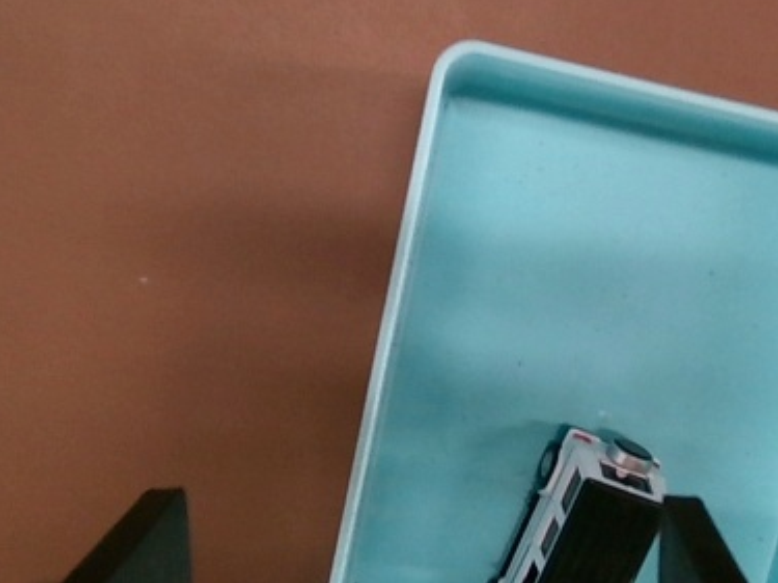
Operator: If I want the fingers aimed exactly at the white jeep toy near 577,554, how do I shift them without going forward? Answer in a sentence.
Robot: The planar move that aligns the end effector with the white jeep toy near 577,554 is 5.4 centimetres to the right and 11.0 centimetres down.
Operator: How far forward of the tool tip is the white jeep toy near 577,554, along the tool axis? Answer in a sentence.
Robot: The fingertips would draw level with the white jeep toy near 577,554 after a forward move of 18.1 centimetres.
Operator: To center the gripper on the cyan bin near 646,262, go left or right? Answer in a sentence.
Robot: To center on the cyan bin near 646,262, the arm must translate right.
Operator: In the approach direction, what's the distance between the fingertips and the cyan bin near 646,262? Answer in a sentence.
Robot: In the gripper's forward direction, the gap from the tips to the cyan bin near 646,262 measures 23.3 centimetres.
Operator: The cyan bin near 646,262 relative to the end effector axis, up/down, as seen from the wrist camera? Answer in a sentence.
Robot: The up/down offset of the cyan bin near 646,262 from the tool axis, in the gripper frame, is 1.4 centimetres up.
